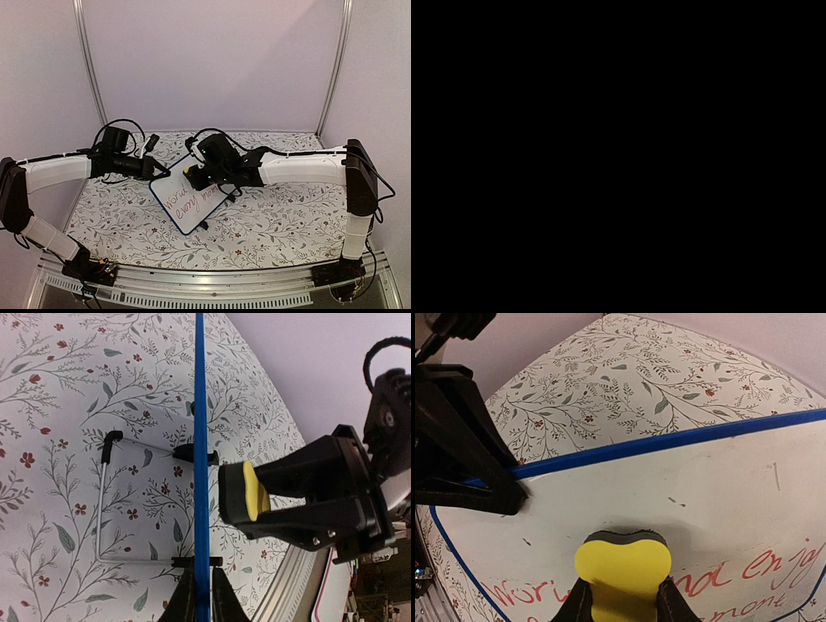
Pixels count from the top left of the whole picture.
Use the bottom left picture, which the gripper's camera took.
The off-center distance of the yellow eraser @ (254, 498) from the gripper centerline is 3.0cm to the right.
In the tool frame, the up-or-down offset from the tool line to the yellow eraser @ (254, 498) is 1.3cm up.
